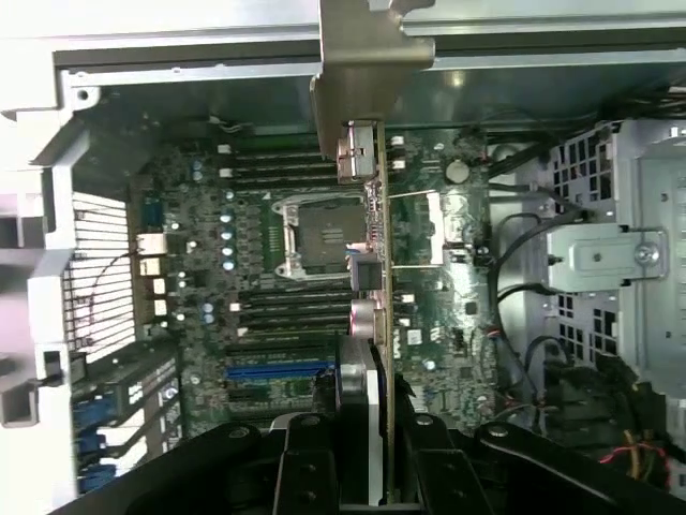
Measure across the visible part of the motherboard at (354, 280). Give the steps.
Real size ≈ 29.3 cm
Edges: (146, 285), (483, 278)
Apparent size = sqrt((483 - 146)^2 + (285 - 278)^2) = 337 px
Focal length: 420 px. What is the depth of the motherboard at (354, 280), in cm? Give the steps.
Distance from the camera = focal length * real size / apparent size = 420 * 29.3 / 337 = 36.5 cm
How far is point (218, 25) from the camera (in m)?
0.22
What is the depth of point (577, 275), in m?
0.30
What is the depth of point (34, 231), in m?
0.35
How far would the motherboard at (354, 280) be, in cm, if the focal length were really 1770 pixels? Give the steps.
Distance from the camera = focal length * real size / apparent size = 1770 * 29.3 / 337 = 153.9 cm
